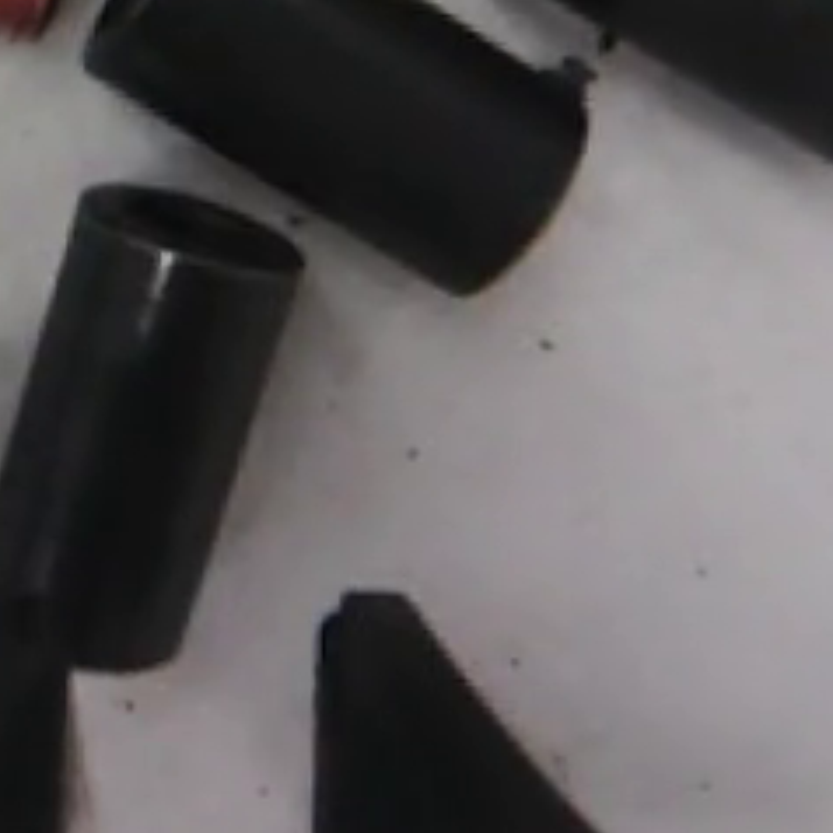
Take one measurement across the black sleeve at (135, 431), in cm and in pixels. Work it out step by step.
Physical size ≈ 1.6 cm
Endpoints: (22, 394), (235, 464)
Apparent size = √((235 - 22)² + (464 - 394)²) = 224 px
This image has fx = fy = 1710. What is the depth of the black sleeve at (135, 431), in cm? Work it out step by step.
Depth = focal length · physical size / apparent size = 1710 · 1.6 / 224 = 12.2 cm
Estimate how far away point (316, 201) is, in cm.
12.5
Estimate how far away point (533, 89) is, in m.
0.123
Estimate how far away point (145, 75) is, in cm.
12.1
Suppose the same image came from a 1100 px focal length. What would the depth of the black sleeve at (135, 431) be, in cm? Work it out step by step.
Depth = focal length · physical size / apparent size = 1100 · 1.6 / 224 = 7.9 cm
